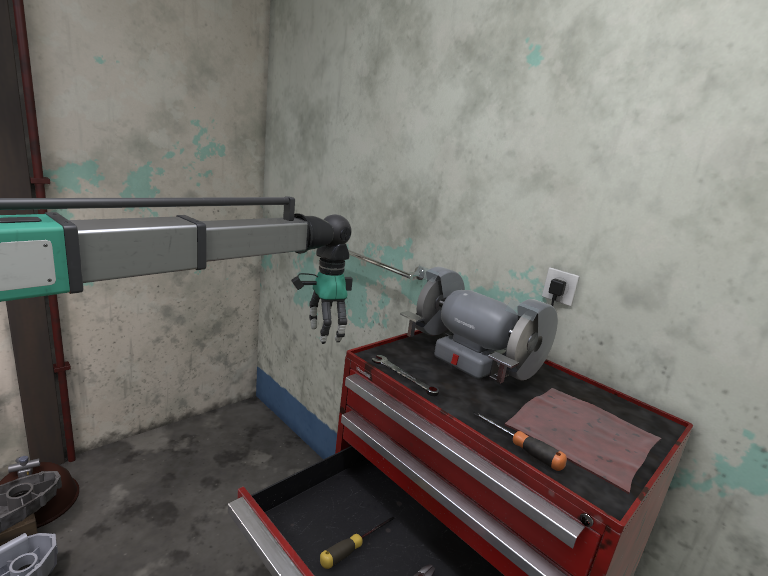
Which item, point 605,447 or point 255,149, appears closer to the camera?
point 605,447

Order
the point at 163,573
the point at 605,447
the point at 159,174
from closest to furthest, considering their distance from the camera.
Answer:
the point at 605,447 → the point at 163,573 → the point at 159,174

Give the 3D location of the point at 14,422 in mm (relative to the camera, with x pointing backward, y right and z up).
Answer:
(-1766, -1485, -541)

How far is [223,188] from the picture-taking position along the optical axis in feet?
6.766

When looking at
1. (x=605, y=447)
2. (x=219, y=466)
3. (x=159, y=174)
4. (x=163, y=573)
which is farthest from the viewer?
(x=219, y=466)

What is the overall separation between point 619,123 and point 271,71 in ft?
5.184

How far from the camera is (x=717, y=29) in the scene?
0.873m

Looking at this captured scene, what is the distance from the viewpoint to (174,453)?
80.73 inches

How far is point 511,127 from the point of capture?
121.2 cm

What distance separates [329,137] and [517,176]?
86.9 cm

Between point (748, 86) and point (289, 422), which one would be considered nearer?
point (748, 86)

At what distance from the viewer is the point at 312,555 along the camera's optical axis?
3.123 ft

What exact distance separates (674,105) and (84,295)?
81.93 inches

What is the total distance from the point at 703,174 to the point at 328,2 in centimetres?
144.2

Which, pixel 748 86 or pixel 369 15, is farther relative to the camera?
pixel 369 15

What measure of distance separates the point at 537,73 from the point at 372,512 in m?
1.191

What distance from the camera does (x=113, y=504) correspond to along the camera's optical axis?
1.745 meters

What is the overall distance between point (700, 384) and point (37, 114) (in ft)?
7.045

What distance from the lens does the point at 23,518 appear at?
1476 mm

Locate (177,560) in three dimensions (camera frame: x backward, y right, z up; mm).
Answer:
(-1557, -731, -965)

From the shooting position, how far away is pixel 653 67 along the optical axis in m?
0.958

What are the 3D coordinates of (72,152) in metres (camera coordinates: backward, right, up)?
(-1.629, -1.155, 0.502)

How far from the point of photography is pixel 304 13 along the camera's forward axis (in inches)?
70.52
